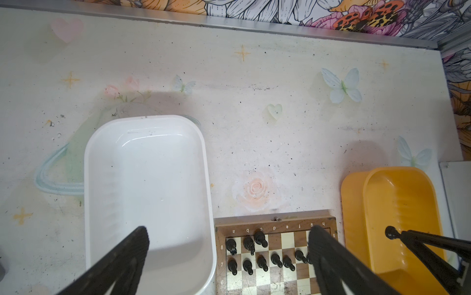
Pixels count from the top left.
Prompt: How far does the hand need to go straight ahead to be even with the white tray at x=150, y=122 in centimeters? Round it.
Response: 18

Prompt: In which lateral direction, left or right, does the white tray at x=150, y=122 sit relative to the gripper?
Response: left

